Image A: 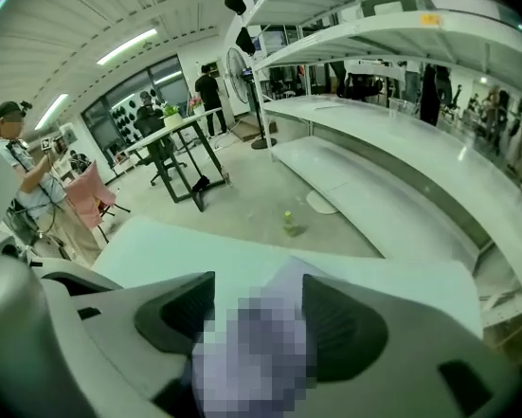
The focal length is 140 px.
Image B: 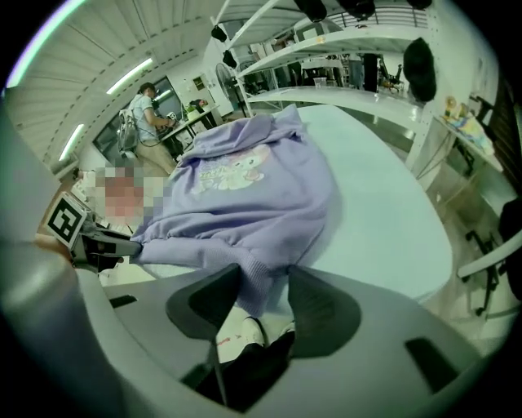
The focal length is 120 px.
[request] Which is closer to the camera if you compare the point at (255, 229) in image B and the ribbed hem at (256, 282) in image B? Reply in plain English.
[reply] The ribbed hem at (256, 282) in image B, it seems.
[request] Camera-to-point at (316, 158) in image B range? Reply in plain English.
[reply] About 0.187 m.
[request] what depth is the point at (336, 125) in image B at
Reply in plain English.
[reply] The camera is 0.258 m from the point at (336, 125) in image B.
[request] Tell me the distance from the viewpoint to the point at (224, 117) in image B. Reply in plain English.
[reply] Approximately 3.598 m.
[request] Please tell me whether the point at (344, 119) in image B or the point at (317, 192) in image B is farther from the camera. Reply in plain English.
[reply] The point at (344, 119) in image B is farther.
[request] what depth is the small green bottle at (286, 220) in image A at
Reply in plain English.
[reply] It's about 0.823 m away.
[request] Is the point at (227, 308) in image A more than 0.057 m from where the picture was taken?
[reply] yes
